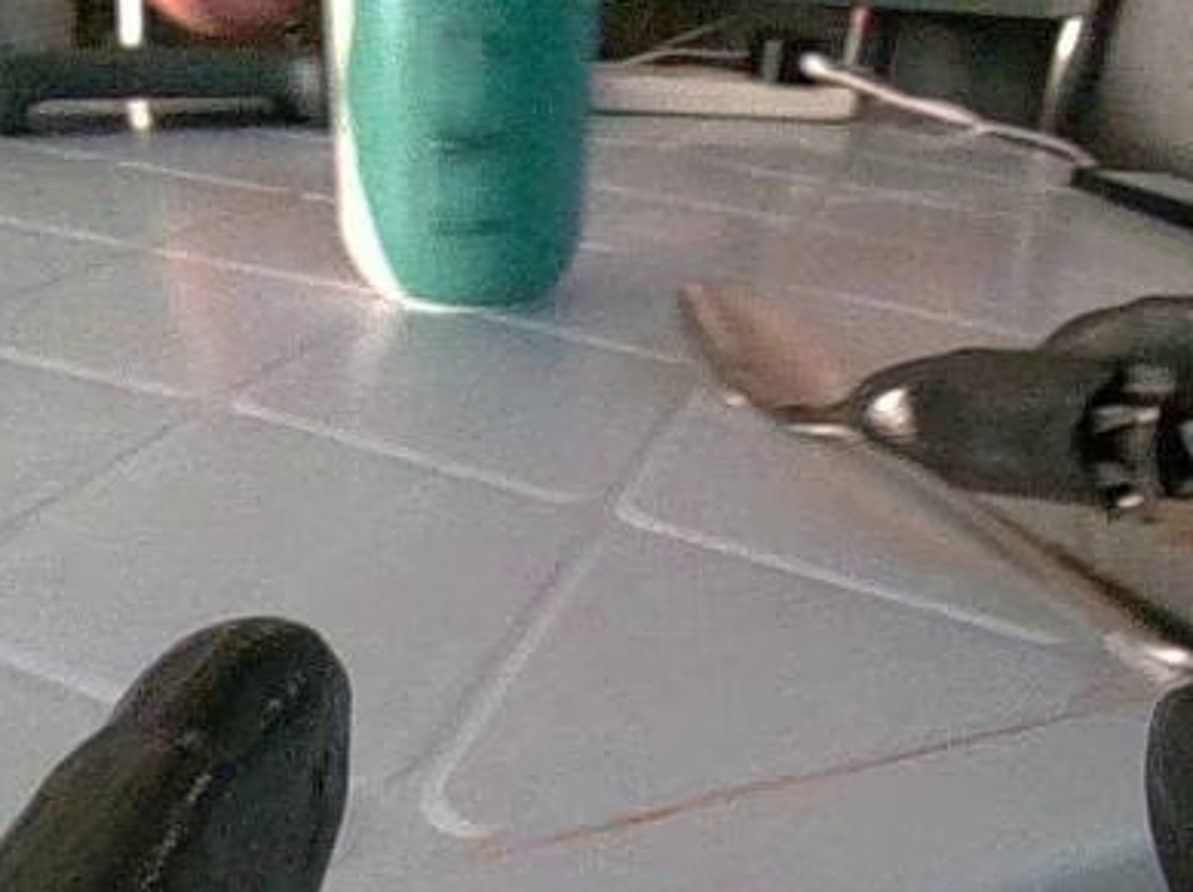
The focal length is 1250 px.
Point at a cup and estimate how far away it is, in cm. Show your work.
Pixel: (458, 68)
Endpoints: (335, 124), (584, 124)
Apparent size = 584 − 335 = 249 px
Physical size ≈ 7.5 cm
Distance from the camera = focal length × physical size / apparent size = 1250 × 7.5 / 249 = 37.7 cm
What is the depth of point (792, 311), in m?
0.43
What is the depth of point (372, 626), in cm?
22.9
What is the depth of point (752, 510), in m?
0.29
